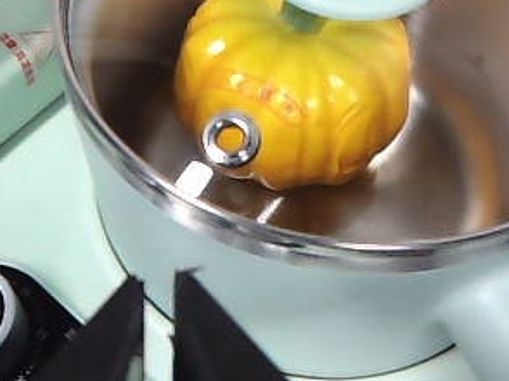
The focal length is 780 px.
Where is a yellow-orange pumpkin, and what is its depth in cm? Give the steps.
Location: (296, 104)
Edge pixels: (180, 50), (401, 127)
Apparent size = sqrt((401 - 180)^2 + (127 - 50)^2) = 234 px
True size ≈ 7.8 cm
Depth = focal length * true size / apparent size = 780 * 7.8 / 234 = 26.0 cm
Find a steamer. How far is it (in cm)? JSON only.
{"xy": [333, 307], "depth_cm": 19.2}
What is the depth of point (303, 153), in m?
0.25
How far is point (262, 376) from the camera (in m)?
0.09
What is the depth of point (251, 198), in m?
0.28
